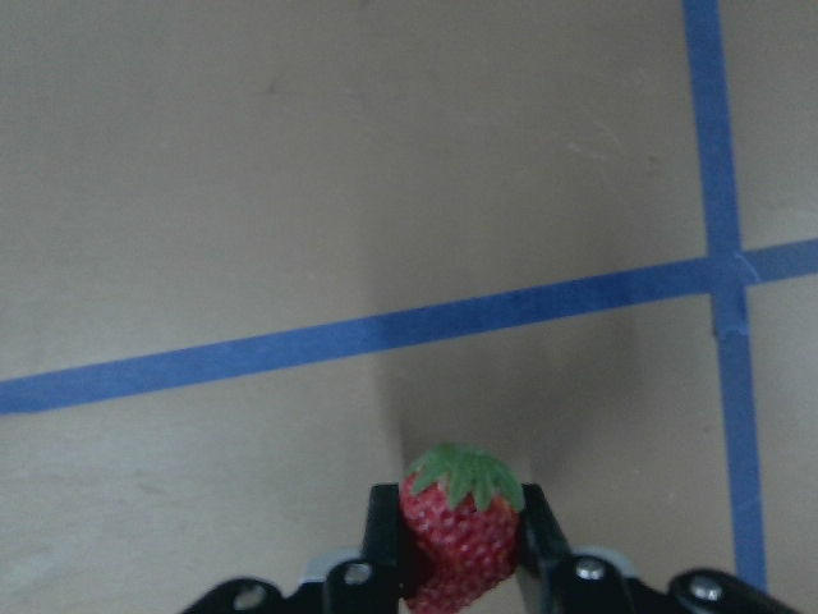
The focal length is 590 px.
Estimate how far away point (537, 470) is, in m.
0.173
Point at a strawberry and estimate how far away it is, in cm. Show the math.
Position in the image: (462, 498)
Endpoints: (408, 528), (517, 528)
Size in the image = 517 - 408 = 109 px
True size ~ 2.5 cm
Distance = focal length * true size / size in the image = 590 * 2.5 / 109 = 13.5 cm
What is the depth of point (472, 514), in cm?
13.1
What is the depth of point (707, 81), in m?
0.159
